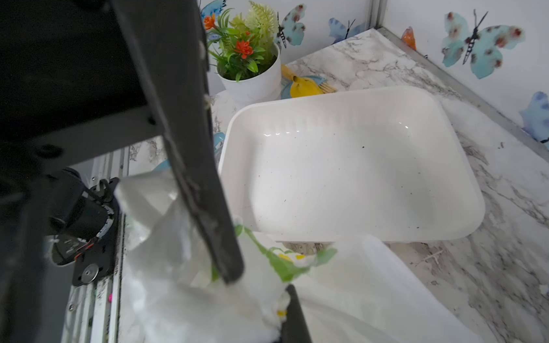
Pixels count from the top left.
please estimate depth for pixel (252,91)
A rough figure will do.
About 41 centimetres
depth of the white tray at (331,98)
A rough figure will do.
About 40 centimetres
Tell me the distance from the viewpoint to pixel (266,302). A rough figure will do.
About 8 centimetres
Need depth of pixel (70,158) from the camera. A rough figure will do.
About 7 centimetres
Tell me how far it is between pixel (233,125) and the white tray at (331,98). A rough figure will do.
About 18 centimetres
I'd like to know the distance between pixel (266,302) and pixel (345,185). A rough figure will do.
About 32 centimetres
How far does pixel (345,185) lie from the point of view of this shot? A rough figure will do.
About 38 centimetres
